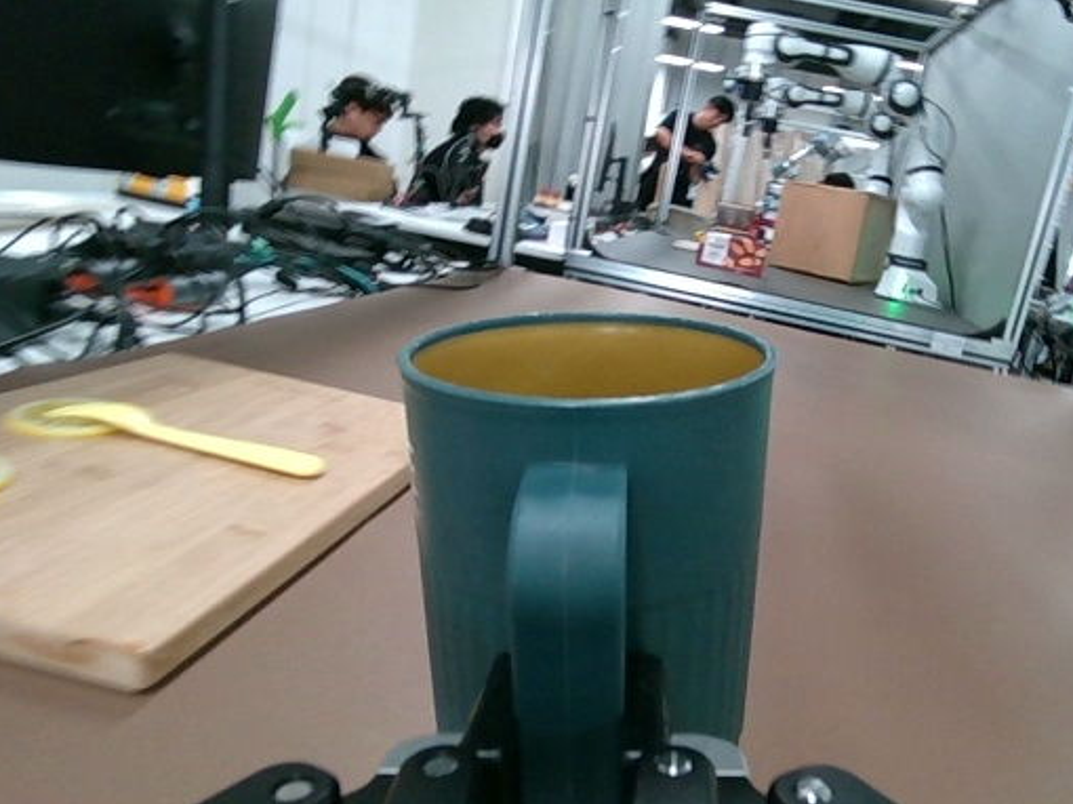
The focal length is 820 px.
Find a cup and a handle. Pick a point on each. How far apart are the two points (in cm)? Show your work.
Cup: pixel (590, 443), depth ≈ 13.8 cm
Handle: pixel (567, 533), depth ≈ 12.3 cm
Gap in the image plane ≈ 1.3 cm
Depth gap = 13.8 - 12.3 = 1.5 cm
Distance = sqrt(gap in the image plane^2 + depth gap^2) = sqrt(1.3^2 + 1.5^2) = 2.0 cm
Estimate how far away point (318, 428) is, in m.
0.52
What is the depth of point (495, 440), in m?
0.14
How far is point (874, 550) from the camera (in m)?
0.54
